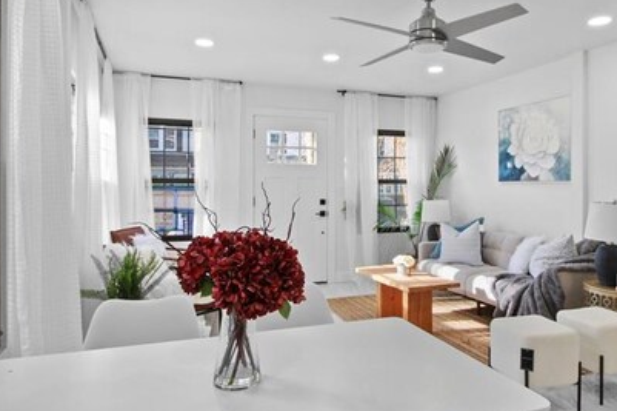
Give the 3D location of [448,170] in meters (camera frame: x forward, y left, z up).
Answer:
(6.23, -1.92, 0.49)

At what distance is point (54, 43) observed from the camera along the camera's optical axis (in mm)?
2081

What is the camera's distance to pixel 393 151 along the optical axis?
6485 mm

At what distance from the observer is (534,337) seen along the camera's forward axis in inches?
97.3

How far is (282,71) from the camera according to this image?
5.18 meters

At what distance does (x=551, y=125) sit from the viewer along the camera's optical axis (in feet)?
15.0

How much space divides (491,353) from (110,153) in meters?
3.82

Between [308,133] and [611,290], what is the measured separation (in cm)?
390

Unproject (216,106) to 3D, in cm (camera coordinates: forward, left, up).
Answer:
(568, 108, 118)

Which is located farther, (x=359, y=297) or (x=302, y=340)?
(x=359, y=297)

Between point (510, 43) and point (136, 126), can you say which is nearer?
point (510, 43)

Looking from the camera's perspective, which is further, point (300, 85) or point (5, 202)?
point (300, 85)

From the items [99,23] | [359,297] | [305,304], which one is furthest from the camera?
[359,297]

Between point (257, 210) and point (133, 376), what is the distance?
15.4 ft

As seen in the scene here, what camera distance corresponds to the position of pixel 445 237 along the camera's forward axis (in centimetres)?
528

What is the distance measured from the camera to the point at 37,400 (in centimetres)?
118

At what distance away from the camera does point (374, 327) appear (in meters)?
1.71

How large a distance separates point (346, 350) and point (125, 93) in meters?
4.81

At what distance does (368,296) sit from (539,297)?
214 centimetres

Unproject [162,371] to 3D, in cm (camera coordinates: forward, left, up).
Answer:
(135, 40, -46)

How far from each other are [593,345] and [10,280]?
2972mm

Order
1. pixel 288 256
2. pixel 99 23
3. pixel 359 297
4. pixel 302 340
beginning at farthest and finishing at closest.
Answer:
1. pixel 359 297
2. pixel 99 23
3. pixel 302 340
4. pixel 288 256

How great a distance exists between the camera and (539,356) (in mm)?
2467
